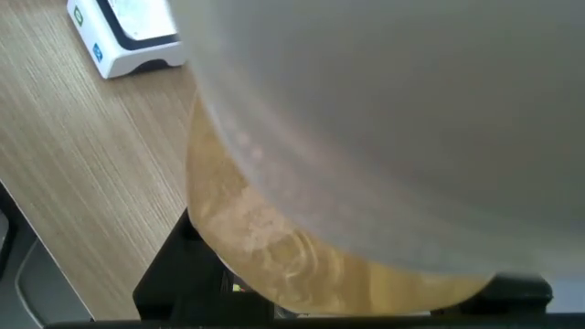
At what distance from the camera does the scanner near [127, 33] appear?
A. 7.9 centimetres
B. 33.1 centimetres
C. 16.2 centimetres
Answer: B
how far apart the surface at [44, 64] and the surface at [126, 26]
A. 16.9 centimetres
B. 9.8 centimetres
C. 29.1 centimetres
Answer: B
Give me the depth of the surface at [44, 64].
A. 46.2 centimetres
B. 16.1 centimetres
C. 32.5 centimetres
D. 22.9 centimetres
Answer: C
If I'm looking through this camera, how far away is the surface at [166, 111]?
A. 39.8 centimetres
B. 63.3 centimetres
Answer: A
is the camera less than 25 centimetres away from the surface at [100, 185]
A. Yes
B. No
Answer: B
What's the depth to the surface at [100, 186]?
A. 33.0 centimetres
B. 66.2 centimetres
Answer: A
